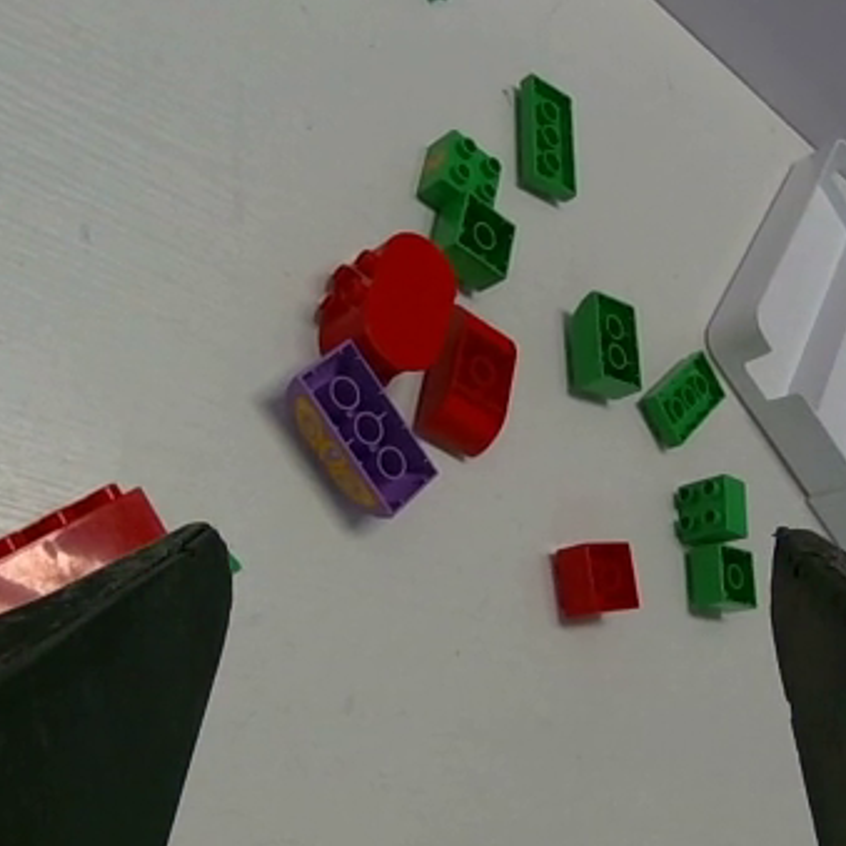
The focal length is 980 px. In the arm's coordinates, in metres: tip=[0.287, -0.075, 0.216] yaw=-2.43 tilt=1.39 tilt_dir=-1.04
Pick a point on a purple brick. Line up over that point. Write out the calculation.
Purple brick: pixel (345, 418)
Where the gripper would land: (2, 702)
Offset right in the image ≈ 0.090 m
Offset up in the image ≈ 0.115 m
Image right, in the arm's axes = (cos(yaw), sin(yaw)) = (cos(-2.43), sin(-2.43)) = (-0.757, -0.653)
Image up, in the arm's axes = (-sin(yaw), cos(yaw)) = (0.653, -0.757)
Move = offset right · image right + offset up · image up = 0.090 · (-0.757, -0.653) + 0.115 · (0.653, -0.757) = (0.007, -0.146) m
Goal = tip + move = (0.287, -0.075) + (0.007, -0.146) = (0.294, -0.221) m
Distance to move = √(0.007² + (-0.146)²) = 0.146 m
Already lined up (within 0.02 m)? 0.146 ≥ 0.02, so no
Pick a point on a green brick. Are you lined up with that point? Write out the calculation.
Green brick: pixel (602, 330)
Where the gripper would land: (2, 702)
Offset right in the image ≈ 0.230 m
Offset up in the image ≈ 0.210 m
Image right, in the arm's axes = (cos(yaw), sin(yaw)) = (cos(-2.43), sin(-2.43)) = (-0.757, -0.653)
Image up, in the arm's axes = (-sin(yaw), cos(yaw)) = (0.653, -0.757)
Move = offset right · image right + offset up · image up = 0.230 · (-0.757, -0.653) + 0.210 · (0.653, -0.757) = (-0.037, -0.309) m
Goal = tip + move = (0.287, -0.075) + (-0.037, -0.309) = (0.250, -0.384) m
Distance to move = √((-0.037)² + (-0.309)²) = 0.311 m
Lined up (within 0.02 m)? 0.311 ≥ 0.02, so no
